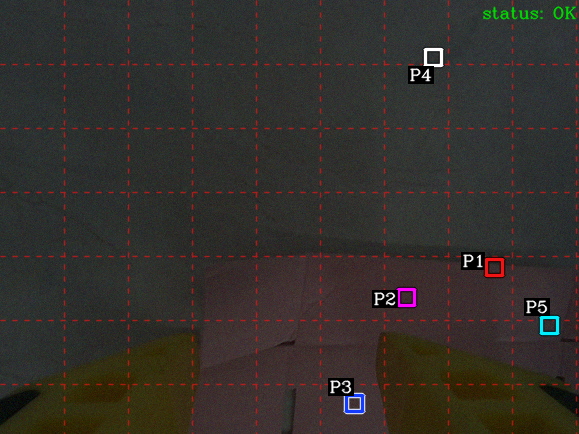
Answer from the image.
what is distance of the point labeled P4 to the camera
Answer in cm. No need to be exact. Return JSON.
{"answer_cm": 17}

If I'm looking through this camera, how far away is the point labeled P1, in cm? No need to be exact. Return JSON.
{"answer_cm": 17}

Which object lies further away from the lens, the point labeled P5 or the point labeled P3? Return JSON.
{"answer": "point labeled P5"}

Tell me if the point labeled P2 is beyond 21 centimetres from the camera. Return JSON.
{"answer": false}

